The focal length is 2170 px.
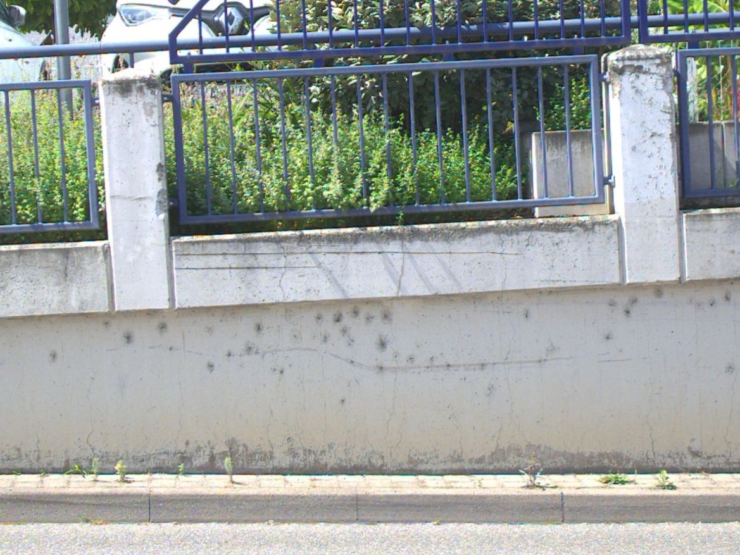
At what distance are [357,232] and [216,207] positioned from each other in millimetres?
733

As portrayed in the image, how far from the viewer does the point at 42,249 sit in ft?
36.2

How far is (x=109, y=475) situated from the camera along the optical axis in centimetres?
1084

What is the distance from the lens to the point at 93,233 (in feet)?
35.7

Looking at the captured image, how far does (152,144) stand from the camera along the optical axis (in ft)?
35.0

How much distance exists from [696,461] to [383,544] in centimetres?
191

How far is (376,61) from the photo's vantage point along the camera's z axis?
428 inches

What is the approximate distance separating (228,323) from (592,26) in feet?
8.27

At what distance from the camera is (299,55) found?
10811 millimetres

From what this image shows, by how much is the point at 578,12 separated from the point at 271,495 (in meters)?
2.92

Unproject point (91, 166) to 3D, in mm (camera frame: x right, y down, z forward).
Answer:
(-1420, -560, 11020)

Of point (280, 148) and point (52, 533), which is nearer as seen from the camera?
point (52, 533)

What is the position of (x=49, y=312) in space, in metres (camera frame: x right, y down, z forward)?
(-1.59, 0.17, 10.72)

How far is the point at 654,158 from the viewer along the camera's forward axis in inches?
427

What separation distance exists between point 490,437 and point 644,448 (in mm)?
782

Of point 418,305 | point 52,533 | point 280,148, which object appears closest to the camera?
point 52,533

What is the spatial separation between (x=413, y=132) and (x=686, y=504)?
264cm

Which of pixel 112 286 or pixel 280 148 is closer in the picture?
pixel 112 286

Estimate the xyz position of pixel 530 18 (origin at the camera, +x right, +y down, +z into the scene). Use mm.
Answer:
(831, -1335, 11270)

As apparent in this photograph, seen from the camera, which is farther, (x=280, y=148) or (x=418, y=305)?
(x=280, y=148)

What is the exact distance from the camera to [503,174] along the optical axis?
11.2 m

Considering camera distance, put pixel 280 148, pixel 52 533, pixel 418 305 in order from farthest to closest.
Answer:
pixel 280 148 → pixel 418 305 → pixel 52 533

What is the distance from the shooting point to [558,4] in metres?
11.4
